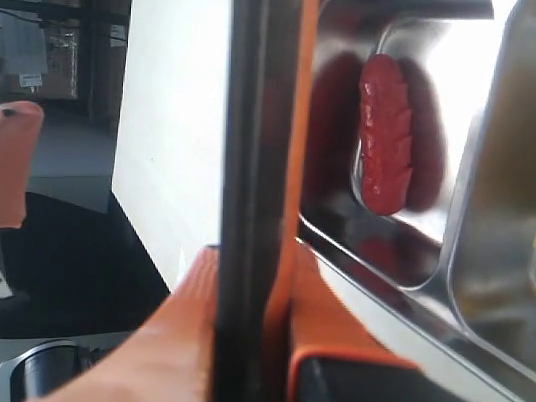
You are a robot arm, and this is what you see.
Planning a pinch grasp on the sausage: how wide is it in cm?

Something like 2.8 centimeters.

how long is the thing, the sausage
(in cm)

Maybe 9.4 centimeters.

At what distance from the camera does the sausage appear in cm?

Estimated at 28.2 centimeters.

